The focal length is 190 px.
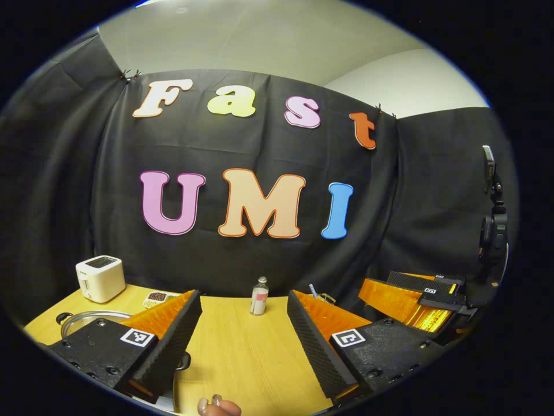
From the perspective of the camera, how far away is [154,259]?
25.52 inches

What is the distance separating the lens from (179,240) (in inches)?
26.82

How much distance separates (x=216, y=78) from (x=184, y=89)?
7.32 inches

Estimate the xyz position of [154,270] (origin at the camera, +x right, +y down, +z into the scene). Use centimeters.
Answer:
(-53.1, 32.1, 64.5)

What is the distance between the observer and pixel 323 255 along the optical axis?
0.844 m

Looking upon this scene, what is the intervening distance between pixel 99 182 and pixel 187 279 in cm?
68.2

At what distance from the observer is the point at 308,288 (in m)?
0.835

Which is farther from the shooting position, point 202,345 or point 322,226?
point 322,226

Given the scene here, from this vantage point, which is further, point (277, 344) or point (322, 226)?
point (322, 226)

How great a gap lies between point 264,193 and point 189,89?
730 millimetres

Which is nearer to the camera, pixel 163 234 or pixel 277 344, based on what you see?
pixel 277 344

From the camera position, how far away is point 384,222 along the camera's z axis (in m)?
0.894

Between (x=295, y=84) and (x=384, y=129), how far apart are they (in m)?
0.597

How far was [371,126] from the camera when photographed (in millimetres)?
902

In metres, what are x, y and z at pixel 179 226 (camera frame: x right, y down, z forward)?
(-0.393, 0.087, 0.673)

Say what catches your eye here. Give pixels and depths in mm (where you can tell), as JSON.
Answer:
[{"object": "pot", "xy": [90, 319]}, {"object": "small dish", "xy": [157, 298], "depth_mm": 517}, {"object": "wooden table", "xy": [245, 358]}, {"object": "small bottle", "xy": [259, 296], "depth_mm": 608}, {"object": "white toaster", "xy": [101, 279], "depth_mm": 365}]

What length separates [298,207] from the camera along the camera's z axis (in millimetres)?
789

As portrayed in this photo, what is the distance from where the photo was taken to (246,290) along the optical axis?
29.25 inches
